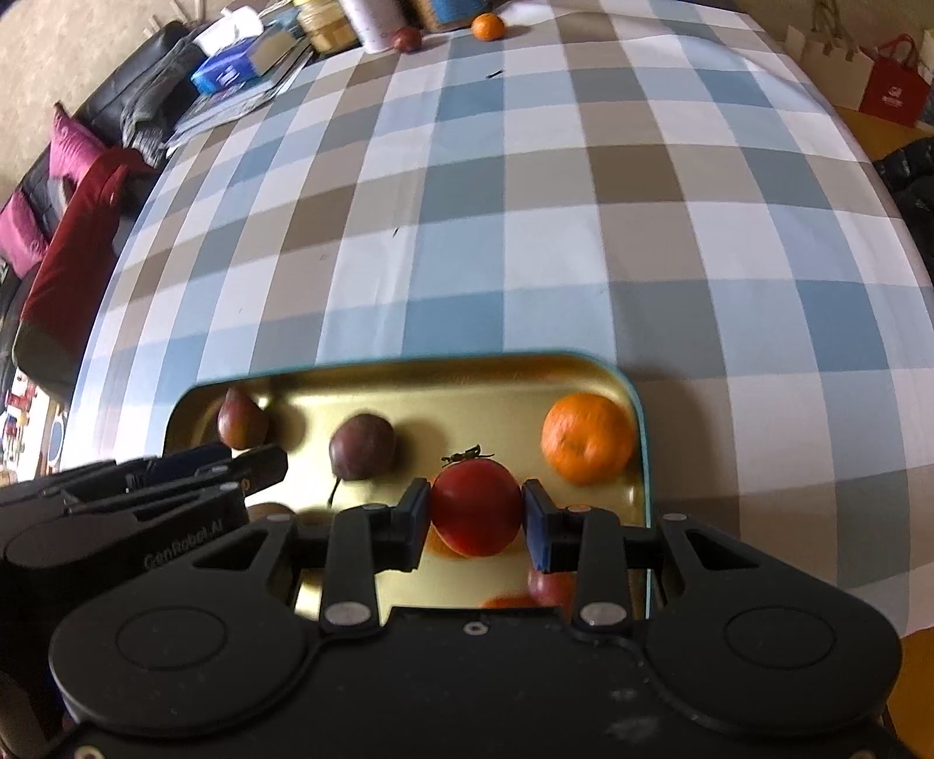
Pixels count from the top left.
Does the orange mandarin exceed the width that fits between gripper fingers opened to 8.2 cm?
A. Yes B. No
B.
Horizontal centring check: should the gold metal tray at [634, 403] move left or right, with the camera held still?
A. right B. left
B.
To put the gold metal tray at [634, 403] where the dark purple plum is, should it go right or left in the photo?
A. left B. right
A.
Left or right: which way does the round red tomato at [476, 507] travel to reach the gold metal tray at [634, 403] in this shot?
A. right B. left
A.
